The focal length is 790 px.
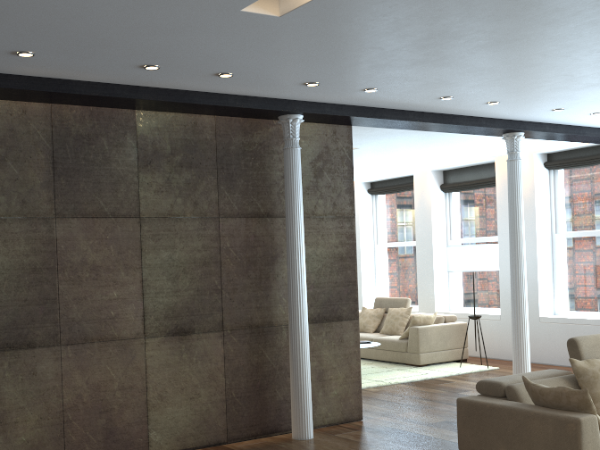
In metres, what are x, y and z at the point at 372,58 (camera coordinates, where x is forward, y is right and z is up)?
(5.68, 0.51, 1.17)

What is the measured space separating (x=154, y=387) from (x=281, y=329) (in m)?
1.36

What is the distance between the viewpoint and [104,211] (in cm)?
635

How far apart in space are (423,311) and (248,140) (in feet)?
22.9

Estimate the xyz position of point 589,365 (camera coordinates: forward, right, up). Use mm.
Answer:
(5801, 2080, -1015)

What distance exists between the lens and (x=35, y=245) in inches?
236

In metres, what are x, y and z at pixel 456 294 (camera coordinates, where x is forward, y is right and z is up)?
(13.17, 2.57, -1.14)

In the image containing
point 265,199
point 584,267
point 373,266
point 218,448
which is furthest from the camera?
point 373,266

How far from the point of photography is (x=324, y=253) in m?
7.61

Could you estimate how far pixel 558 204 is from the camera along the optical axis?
11622mm

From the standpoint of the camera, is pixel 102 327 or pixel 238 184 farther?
pixel 238 184

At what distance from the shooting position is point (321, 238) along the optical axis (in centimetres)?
760

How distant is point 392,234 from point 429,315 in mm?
3105

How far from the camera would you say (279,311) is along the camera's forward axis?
286 inches

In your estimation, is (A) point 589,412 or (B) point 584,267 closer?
(A) point 589,412

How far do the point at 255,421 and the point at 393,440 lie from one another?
4.03ft

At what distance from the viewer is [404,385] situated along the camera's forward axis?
9.86 metres

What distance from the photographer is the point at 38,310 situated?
19.6ft

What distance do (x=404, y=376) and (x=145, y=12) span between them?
7.21 meters

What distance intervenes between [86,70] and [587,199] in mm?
7909

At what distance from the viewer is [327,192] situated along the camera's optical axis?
7.67 m

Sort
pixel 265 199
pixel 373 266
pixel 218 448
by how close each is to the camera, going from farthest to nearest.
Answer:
pixel 373 266 > pixel 265 199 > pixel 218 448
